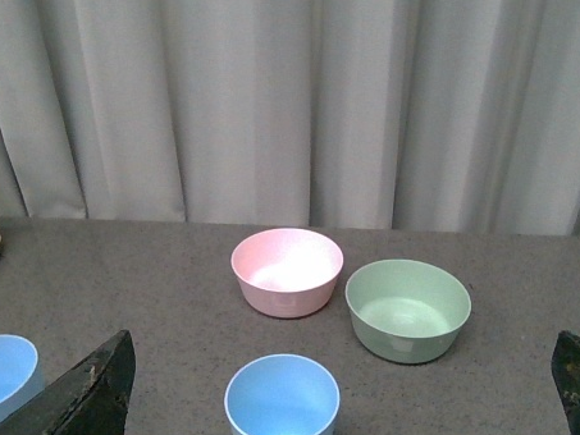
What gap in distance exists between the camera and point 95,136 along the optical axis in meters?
0.660

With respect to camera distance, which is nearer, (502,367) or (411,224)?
(502,367)

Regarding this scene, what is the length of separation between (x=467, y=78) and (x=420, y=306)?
27.7 cm

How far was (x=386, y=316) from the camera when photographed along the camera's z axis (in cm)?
53.1

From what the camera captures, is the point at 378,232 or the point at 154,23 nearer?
the point at 154,23

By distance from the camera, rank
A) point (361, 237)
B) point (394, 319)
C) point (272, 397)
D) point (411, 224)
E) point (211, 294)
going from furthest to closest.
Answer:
point (411, 224) → point (361, 237) → point (211, 294) → point (394, 319) → point (272, 397)

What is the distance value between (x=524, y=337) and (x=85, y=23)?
571 mm

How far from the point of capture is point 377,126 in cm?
62.3

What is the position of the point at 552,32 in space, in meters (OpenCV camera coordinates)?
(0.308, -0.217, 0.598)

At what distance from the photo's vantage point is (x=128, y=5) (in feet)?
1.841

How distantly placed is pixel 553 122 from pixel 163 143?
49.3cm

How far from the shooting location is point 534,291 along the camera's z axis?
0.571 m

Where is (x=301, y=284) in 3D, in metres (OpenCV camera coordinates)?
(0.013, 0.077, 0.583)

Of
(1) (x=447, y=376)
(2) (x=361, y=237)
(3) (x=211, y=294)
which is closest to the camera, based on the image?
(1) (x=447, y=376)

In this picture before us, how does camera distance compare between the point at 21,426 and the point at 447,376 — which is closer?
the point at 21,426

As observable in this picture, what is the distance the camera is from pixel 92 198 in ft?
2.339

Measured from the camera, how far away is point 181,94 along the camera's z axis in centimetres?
63.6

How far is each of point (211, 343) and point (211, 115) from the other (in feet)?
0.946

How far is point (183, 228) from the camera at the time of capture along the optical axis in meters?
0.694

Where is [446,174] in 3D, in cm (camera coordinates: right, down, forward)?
(20.7, -5.7, 67.5)

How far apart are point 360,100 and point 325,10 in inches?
4.29

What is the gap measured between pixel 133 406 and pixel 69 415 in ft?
1.298

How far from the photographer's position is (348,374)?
0.463 m
